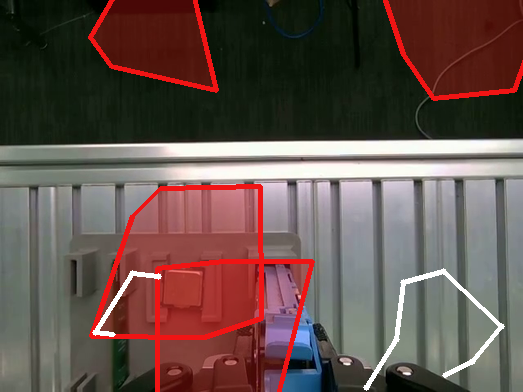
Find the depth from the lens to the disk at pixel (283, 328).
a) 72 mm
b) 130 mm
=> b) 130 mm
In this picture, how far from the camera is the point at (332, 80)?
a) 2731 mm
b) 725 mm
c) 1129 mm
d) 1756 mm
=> c) 1129 mm
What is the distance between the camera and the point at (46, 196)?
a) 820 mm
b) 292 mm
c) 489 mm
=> b) 292 mm
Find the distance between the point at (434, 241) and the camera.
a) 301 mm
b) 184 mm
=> a) 301 mm
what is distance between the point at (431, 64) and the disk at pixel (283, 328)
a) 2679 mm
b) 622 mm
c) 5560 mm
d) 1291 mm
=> d) 1291 mm
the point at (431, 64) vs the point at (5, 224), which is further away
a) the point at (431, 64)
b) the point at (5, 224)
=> a) the point at (431, 64)
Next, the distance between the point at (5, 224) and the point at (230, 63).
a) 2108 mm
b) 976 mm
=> b) 976 mm
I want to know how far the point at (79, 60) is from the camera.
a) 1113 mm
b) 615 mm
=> a) 1113 mm
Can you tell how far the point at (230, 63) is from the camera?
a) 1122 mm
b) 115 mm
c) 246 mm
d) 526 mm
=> a) 1122 mm
